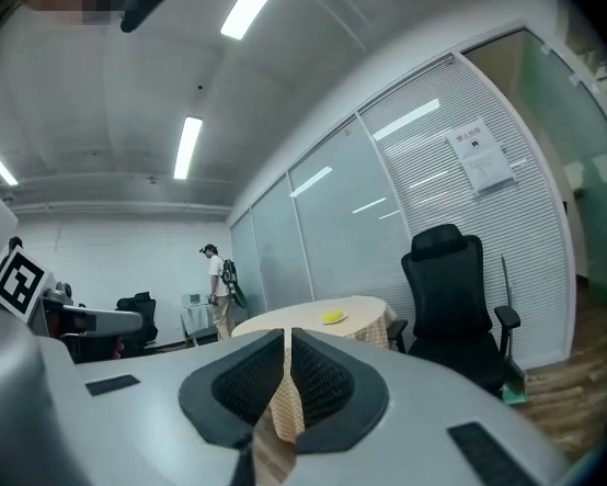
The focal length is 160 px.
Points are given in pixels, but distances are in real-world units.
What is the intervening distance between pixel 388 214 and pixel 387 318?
889mm

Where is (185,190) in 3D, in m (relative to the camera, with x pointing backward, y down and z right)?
(-3.515, -1.379, -2.965)

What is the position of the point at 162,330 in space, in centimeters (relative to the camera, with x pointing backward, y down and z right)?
(-245.0, 181.9, -286.8)

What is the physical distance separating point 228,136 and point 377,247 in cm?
335.9

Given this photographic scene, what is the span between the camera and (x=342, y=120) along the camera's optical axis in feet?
5.400

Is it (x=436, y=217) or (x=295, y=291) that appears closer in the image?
(x=436, y=217)

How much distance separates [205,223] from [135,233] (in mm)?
1705

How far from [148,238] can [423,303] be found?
469.2 centimetres

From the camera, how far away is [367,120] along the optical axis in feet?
4.841

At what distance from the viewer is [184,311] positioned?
8.134 feet

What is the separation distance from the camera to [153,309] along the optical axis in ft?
7.230

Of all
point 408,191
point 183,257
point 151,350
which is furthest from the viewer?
point 183,257

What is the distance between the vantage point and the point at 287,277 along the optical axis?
232.9 cm

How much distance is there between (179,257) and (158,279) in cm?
67.6

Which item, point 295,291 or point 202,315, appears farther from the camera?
point 202,315

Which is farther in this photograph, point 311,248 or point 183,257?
point 183,257

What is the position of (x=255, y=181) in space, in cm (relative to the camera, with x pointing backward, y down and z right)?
(-300.8, -119.4, -90.2)

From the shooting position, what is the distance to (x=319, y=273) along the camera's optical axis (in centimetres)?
193.1

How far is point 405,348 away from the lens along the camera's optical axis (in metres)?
1.214

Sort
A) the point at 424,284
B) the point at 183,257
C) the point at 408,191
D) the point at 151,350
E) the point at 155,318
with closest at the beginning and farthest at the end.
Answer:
the point at 424,284, the point at 408,191, the point at 151,350, the point at 155,318, the point at 183,257

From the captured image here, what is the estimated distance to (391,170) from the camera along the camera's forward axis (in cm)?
136.5

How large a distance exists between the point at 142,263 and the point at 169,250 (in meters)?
0.659

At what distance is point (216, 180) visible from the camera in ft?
10.208
